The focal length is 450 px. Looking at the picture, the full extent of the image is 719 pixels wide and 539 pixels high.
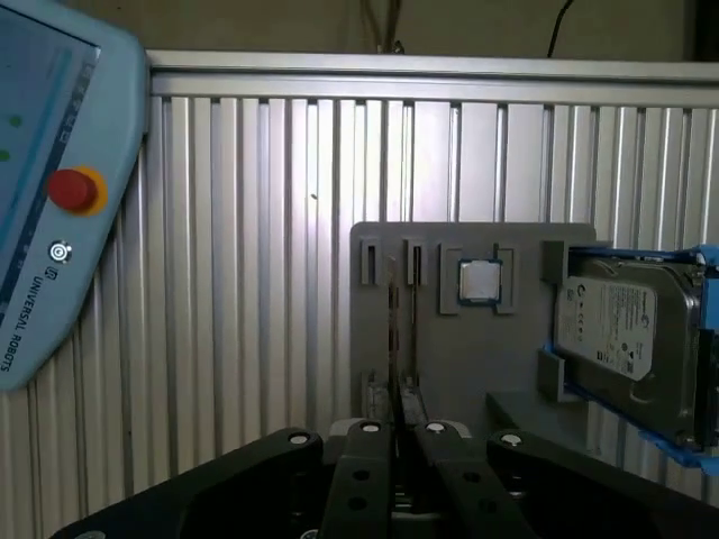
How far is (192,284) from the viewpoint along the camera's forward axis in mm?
375

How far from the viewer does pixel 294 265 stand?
374 mm

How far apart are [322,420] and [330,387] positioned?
2.9cm

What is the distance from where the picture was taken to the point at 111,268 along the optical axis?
1.214ft

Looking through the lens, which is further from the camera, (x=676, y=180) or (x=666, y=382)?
(x=676, y=180)

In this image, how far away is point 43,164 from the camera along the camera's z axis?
33.2 cm

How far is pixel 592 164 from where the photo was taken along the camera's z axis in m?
0.374

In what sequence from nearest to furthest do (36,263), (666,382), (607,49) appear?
(666,382) → (36,263) → (607,49)

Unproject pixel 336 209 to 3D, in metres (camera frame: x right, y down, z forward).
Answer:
(-0.020, -0.055, 0.372)

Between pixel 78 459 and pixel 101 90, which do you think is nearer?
pixel 101 90

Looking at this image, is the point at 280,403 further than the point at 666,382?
Yes

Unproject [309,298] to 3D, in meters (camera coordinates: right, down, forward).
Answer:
(-0.043, 0.020, 0.377)

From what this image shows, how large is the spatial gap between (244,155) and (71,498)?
33.5 cm

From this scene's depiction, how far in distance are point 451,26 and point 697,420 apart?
108.0 cm

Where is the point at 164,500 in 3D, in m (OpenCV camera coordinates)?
(-0.037, 0.042, 0.082)

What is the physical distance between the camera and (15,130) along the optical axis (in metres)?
0.330

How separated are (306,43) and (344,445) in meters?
1.165

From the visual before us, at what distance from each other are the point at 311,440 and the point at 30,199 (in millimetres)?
345

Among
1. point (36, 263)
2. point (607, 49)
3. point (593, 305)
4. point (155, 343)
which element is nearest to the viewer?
point (593, 305)

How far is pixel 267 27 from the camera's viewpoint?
1.091 metres

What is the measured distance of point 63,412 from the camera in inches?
14.90

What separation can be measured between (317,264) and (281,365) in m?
0.092

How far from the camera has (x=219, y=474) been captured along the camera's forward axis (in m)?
0.091
